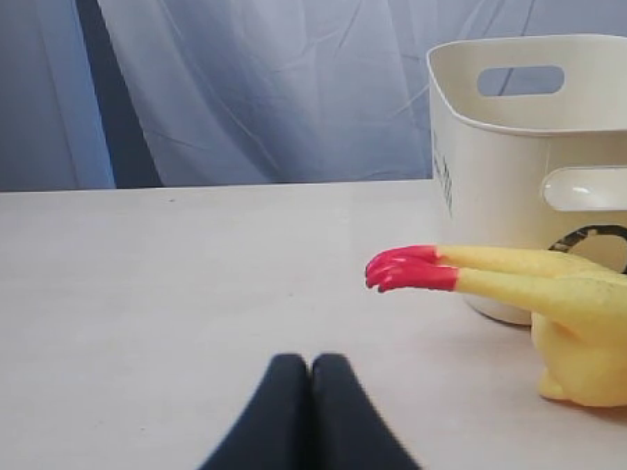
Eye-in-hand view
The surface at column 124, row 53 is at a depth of 91.7 centimeters.
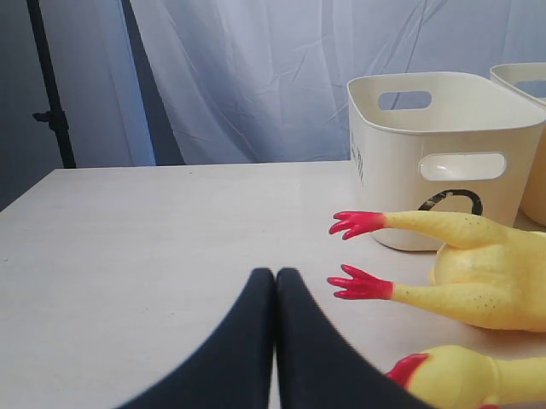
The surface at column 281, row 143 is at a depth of 90.7 centimeters.
